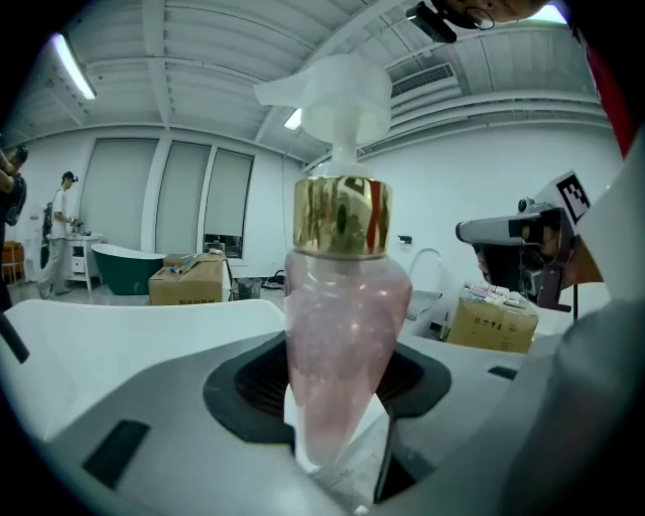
Find the depth of the bottle seen at (343, 343). Round it.
Answer:
0.1 meters
Next, the distance between the bottle seen at (343, 343) and the point at (439, 275). Round it.
Answer:
1.9 meters
Is the separation between the point at (323, 351) and the camera under 0.059 meters?
Answer:
no
Is the distance from the camera to the point at (257, 237) smaller than the distance from the camera to the point at (184, 258)?
Answer:
no
Next: the point at (292, 120) or the point at (329, 233), which is closer to the camera?
Answer:
the point at (329, 233)
Estimate depth: the point at (427, 149). Round it.
Answer:
1.7 meters
Let me know whether the point at (439, 275) is farther from the camera than 2 meters.
Answer:
no
